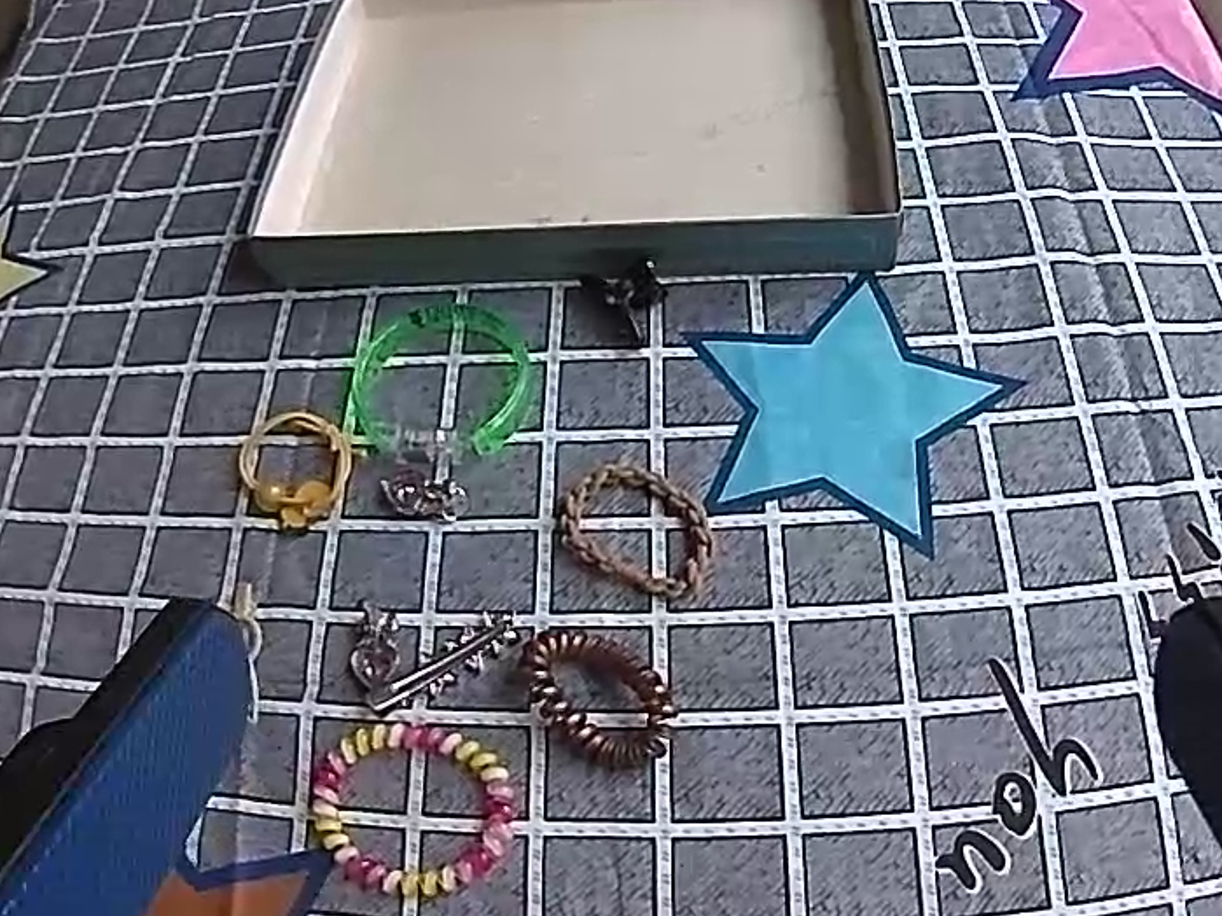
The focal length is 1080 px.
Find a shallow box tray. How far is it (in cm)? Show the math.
Position in the image: (691, 109)
Edge pixels: (287, 125), (888, 105)
Size in the image = √((888 − 287)² + (125 − 105)²) = 601 px
Physical size ≈ 30.3 cm
Distance = focal length × physical size ÷ size in the image = 1080 × 30.3 ÷ 601 = 54.4 cm
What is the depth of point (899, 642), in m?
0.361
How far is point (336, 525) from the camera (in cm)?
40.1
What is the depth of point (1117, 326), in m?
0.436
